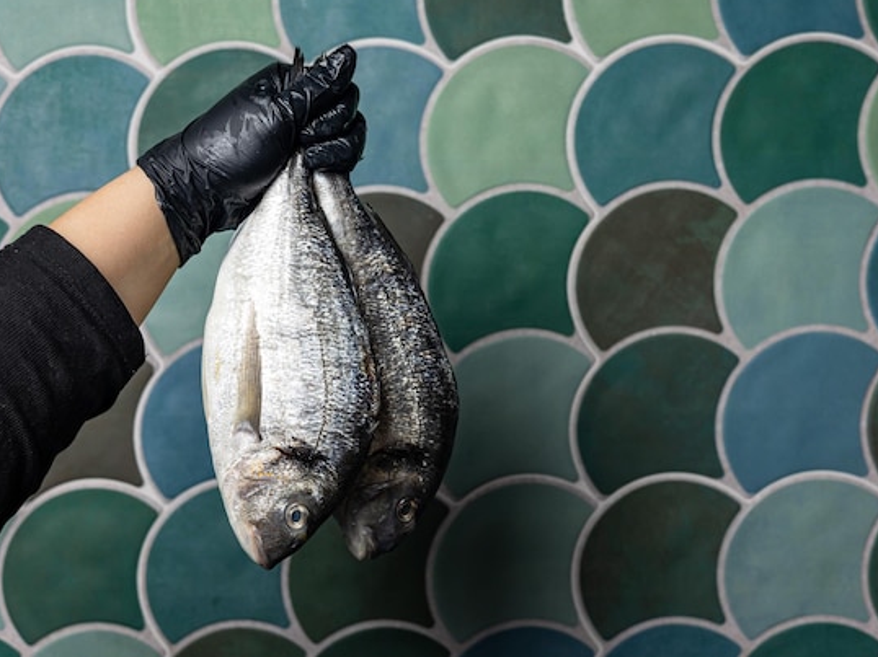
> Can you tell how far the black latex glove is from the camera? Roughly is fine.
about 112 centimeters
